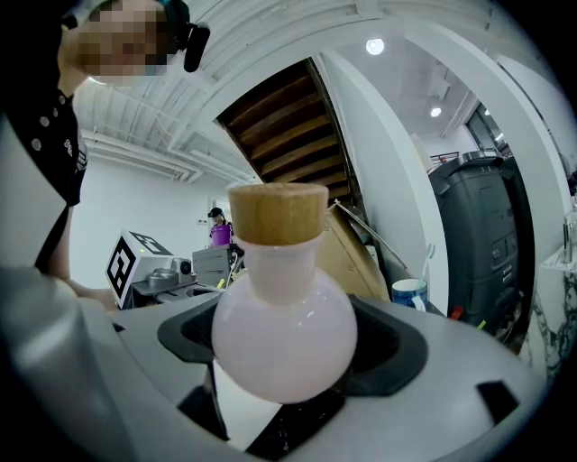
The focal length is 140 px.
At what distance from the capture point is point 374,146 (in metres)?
0.743

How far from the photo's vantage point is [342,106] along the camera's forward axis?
1161 mm

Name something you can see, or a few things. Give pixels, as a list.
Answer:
- bottle (283, 334)

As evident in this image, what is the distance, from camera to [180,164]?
5.548 ft

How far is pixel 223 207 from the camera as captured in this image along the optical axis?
109.56 inches

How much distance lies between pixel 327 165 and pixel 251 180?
5.914 feet

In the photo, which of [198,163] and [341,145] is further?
[198,163]

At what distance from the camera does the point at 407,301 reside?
19.6 cm

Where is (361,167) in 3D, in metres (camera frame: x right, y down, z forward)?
(0.853, -0.718, 1.410)

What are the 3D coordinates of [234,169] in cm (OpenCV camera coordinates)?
(-100.2, -109.5, 230.1)

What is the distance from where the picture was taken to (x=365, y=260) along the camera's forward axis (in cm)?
36.0

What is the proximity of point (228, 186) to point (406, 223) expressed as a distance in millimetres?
3218

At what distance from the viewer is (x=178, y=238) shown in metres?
1.883

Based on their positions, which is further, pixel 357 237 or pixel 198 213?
pixel 198 213

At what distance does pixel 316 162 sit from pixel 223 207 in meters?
2.127

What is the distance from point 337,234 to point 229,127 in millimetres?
1948

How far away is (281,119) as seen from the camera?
4.465 feet
